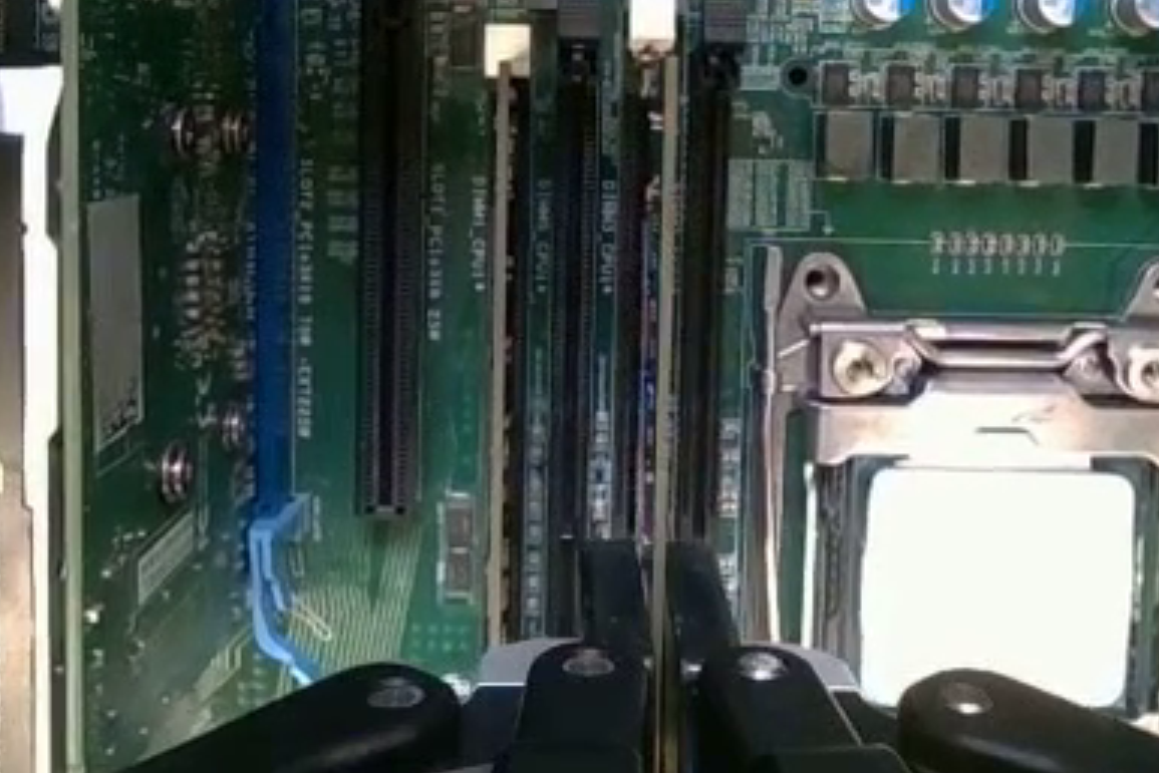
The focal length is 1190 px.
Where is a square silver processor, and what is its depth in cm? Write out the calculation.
Position in the image: (994, 578)
Endpoints: (859, 583), (1133, 586)
Size in pixels = sqrt((1133 - 859)^2 + (586 - 583)^2) = 274 px
True size ≈ 4.4 cm
Distance from the camera = focal length * true size / size in pixels = 1190 * 4.4 / 274 = 19.1 cm
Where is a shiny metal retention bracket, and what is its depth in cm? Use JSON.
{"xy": [988, 359], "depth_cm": 18.6}
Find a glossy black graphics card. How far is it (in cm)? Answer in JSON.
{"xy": [4, 473], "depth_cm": 11.8}
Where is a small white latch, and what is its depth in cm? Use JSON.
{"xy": [654, 25], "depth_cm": 16.6}
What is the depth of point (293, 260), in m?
0.19
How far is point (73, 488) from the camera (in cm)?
11.8
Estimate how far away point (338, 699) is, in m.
0.10
